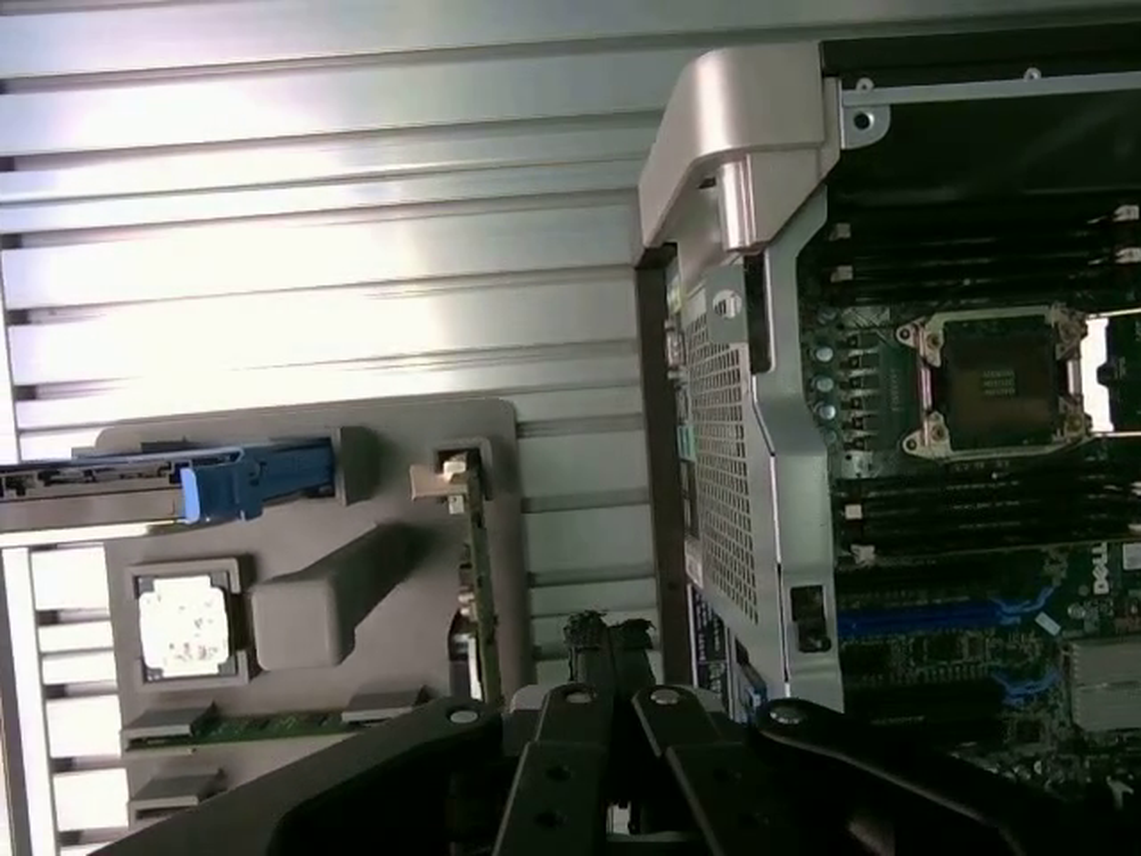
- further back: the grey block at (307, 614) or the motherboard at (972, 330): the motherboard
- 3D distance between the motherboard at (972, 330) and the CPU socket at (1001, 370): 25 mm
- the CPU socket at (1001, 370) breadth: 81 mm
